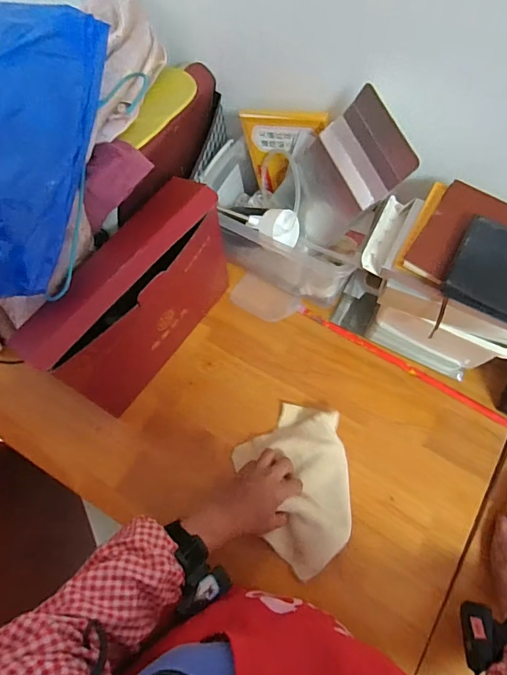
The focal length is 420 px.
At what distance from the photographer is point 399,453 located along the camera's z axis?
25.73 inches

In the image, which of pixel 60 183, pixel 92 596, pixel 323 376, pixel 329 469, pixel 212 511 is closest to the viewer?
pixel 92 596

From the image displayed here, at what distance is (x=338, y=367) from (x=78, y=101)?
51.0cm

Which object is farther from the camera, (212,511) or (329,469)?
(329,469)

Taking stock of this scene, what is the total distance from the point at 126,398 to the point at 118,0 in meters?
0.56

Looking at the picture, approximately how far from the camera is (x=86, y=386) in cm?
61.5

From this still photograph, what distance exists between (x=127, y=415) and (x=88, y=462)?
9.4cm

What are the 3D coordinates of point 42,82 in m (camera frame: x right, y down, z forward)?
(-0.245, -0.297, 0.502)

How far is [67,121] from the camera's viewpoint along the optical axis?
49.4cm

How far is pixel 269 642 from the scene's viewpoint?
1.008ft

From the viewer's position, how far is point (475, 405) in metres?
0.68

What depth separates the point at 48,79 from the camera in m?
0.50

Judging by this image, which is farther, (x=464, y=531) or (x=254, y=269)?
(x=254, y=269)

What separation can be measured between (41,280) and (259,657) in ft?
1.38

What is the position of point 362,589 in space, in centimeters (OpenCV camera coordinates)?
(15.3, 35.5, 58.4)

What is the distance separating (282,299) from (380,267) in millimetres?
222

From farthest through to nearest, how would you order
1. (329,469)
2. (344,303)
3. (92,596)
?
(344,303)
(329,469)
(92,596)

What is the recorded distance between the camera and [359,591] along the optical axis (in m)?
0.58

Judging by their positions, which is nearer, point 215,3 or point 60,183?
point 60,183

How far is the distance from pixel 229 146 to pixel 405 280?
14.51 inches

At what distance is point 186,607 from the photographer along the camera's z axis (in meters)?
0.48

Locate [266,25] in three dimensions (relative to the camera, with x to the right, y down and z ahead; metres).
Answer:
(0.022, -0.496, 0.685)

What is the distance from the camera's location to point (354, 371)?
0.69 m
